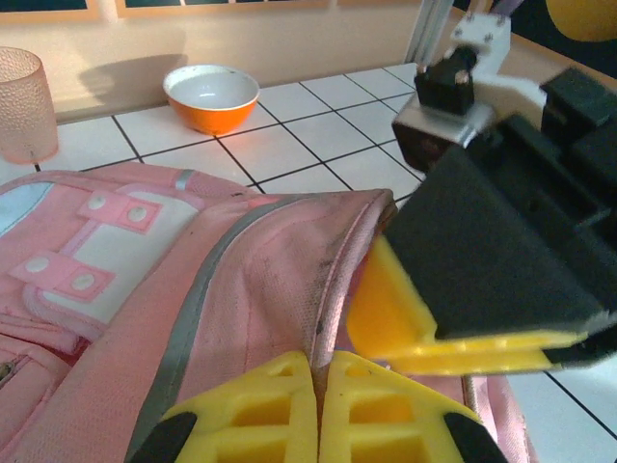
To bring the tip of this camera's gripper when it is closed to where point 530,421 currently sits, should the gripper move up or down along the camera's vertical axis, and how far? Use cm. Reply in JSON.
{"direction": "down", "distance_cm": 11.5}

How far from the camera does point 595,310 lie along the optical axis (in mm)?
83

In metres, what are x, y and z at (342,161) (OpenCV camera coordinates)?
(0.048, -0.095, 0.506)

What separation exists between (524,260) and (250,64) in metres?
0.601

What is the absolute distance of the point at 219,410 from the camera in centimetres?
6.5

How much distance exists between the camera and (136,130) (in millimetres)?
479

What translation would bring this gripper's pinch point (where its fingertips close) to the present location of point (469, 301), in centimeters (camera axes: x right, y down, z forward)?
(4.0, -1.7, 0.3)

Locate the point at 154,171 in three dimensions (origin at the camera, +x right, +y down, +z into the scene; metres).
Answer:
(-0.146, -0.060, 0.365)

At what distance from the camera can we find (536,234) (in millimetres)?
97

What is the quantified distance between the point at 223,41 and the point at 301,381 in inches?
23.11

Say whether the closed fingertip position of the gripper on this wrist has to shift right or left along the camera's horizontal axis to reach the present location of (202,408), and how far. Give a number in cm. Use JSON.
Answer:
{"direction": "left", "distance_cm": 1.9}

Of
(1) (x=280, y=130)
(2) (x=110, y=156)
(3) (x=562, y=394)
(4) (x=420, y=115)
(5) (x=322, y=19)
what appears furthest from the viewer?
(5) (x=322, y=19)

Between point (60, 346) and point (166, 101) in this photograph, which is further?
point (166, 101)

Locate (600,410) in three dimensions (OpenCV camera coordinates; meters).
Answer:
(0.246, 0.148, 0.317)

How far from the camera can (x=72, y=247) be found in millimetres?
261

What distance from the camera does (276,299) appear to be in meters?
0.114

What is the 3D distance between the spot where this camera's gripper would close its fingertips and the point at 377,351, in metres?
0.030

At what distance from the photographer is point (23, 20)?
41.2cm

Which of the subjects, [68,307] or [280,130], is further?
[280,130]

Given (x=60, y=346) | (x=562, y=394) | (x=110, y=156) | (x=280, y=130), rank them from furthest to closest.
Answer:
1. (x=280, y=130)
2. (x=110, y=156)
3. (x=562, y=394)
4. (x=60, y=346)

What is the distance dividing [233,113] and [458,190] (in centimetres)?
39.2

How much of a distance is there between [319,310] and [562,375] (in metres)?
0.343

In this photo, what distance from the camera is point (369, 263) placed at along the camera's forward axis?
11.7 centimetres

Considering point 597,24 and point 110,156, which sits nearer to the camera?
point 110,156

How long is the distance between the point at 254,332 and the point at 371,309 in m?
0.037

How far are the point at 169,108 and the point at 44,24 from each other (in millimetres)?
157

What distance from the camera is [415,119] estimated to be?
0.578ft
